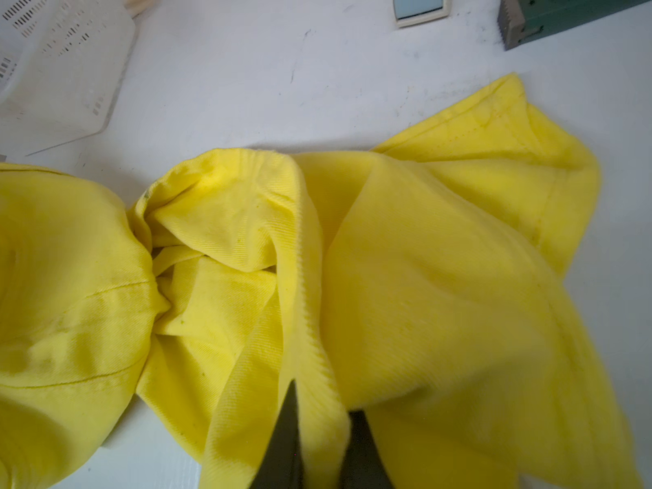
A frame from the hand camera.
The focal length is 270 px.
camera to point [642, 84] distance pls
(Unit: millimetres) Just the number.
150

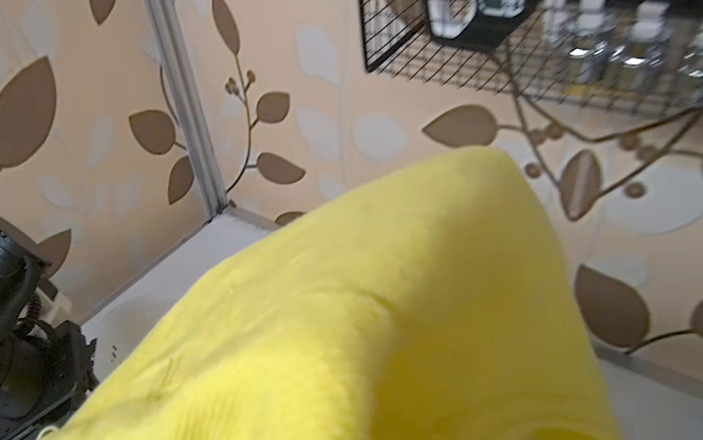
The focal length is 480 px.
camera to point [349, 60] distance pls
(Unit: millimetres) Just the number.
610

